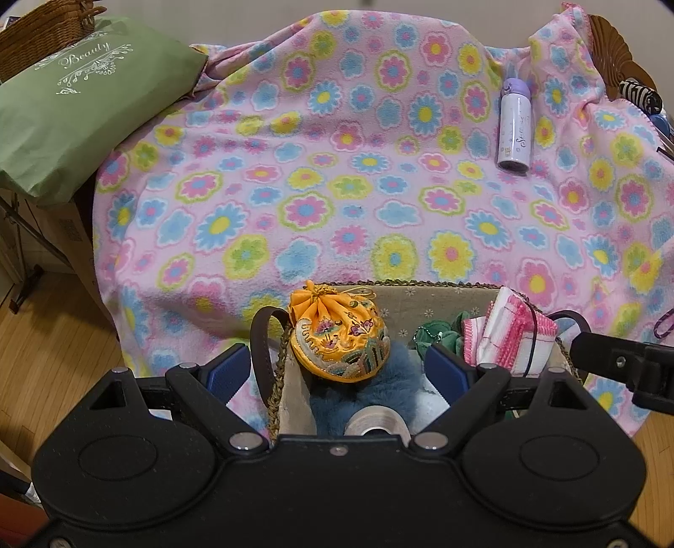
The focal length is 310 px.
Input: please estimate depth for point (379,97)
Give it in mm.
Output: It's 501 mm away.
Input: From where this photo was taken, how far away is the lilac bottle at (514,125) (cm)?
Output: Around 46.1 cm.
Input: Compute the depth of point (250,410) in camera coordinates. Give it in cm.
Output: I'd estimate 26.0 cm.
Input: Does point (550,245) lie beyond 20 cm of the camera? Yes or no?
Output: yes
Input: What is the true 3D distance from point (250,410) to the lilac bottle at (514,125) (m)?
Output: Just about 0.598 m.
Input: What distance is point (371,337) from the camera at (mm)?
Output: Close to 224 mm.
